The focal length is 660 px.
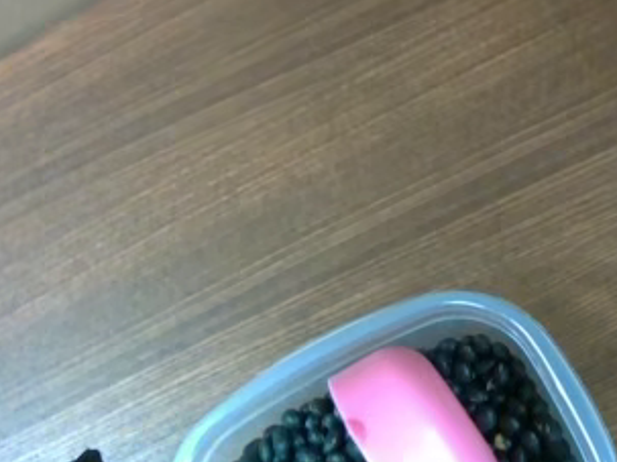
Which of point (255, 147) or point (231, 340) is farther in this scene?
point (255, 147)

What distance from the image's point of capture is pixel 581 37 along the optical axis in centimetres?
32.6

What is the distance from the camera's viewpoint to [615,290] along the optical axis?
0.28 m

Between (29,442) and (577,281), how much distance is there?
29.3 centimetres

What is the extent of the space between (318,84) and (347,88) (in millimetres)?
17

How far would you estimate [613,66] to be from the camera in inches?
12.41

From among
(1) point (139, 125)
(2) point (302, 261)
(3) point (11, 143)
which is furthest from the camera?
(3) point (11, 143)

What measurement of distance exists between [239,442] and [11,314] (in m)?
0.19

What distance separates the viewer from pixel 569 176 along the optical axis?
1.009 feet

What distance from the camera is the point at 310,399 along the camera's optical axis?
265 millimetres

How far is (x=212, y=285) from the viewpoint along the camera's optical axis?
1.180 ft

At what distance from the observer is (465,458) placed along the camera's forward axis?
0.21 m

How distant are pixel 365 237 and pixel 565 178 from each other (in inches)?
4.08

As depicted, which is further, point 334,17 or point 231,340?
point 334,17

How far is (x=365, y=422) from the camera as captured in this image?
211mm

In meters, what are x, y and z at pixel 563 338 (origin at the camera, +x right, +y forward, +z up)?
(0.116, 0.287, -0.050)

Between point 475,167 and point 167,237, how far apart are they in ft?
0.56

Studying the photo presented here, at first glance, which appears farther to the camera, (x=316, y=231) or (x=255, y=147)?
(x=255, y=147)

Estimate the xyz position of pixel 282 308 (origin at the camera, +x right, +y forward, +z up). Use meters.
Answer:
(-0.012, 0.342, -0.039)

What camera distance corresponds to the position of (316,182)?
35.6 centimetres

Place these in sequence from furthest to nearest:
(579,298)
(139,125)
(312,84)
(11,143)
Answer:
(11,143) → (139,125) → (312,84) → (579,298)

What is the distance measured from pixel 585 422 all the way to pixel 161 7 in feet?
1.14

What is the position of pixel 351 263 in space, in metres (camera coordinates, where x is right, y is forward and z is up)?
(0.023, 0.335, -0.017)
